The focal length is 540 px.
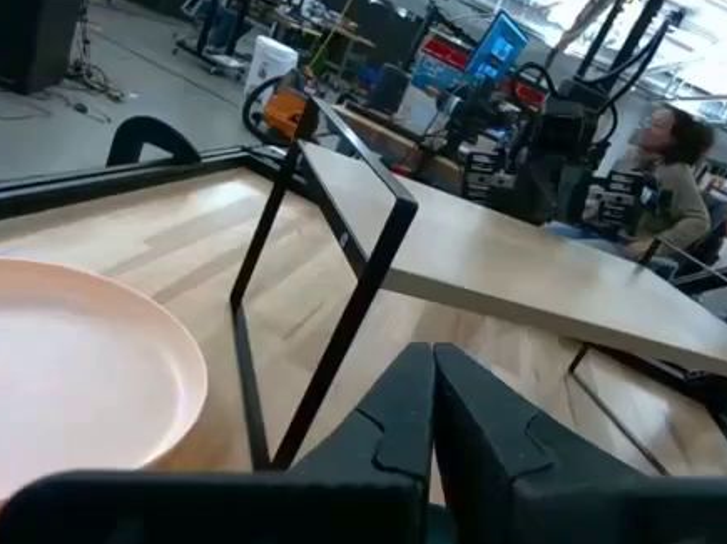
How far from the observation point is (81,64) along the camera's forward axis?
3857 millimetres

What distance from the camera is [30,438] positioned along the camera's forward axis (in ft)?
0.90

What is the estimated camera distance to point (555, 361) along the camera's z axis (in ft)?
2.10

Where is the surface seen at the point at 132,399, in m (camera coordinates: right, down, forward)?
(-0.135, 0.075, 0.322)

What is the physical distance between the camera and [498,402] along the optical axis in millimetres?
75

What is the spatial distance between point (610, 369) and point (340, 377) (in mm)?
438

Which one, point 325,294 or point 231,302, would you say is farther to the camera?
point 325,294

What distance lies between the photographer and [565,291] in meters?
0.35

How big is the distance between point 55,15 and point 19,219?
3468 mm

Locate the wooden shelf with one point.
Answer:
(569, 286)

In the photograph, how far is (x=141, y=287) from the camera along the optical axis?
42.6cm

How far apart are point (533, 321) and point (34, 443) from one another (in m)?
0.26

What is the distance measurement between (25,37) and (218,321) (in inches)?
135.88

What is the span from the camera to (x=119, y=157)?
65.6 cm

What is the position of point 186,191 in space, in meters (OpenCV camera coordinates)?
(-0.201, -0.092, 0.625)

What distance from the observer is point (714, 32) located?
13.044 ft

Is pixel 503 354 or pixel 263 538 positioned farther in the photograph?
pixel 503 354

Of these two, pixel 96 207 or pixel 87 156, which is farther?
pixel 87 156
